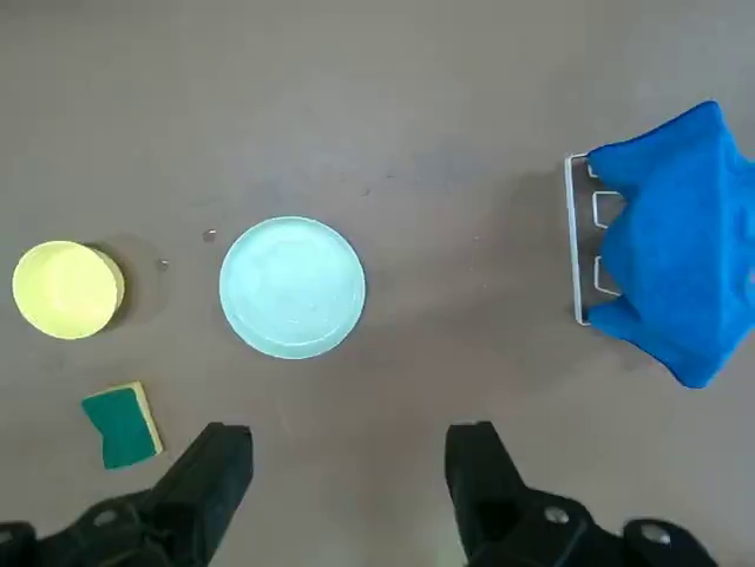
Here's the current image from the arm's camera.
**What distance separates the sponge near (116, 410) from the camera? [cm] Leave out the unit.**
59.7

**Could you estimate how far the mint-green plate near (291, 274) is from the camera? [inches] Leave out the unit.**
23.4

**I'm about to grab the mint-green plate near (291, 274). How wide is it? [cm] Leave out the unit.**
18.4

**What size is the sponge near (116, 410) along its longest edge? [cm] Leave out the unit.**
10.6

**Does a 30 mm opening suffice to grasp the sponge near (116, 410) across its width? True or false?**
false

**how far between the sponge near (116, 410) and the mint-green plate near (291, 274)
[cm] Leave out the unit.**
29.4

